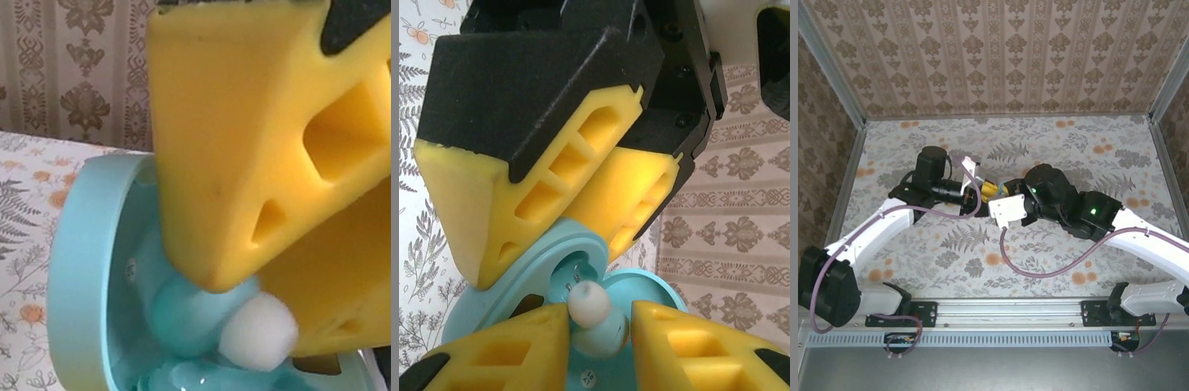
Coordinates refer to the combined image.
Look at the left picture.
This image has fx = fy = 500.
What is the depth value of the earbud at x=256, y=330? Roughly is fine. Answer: That's 8 cm.
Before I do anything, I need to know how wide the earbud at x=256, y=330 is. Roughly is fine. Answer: roughly 1 cm
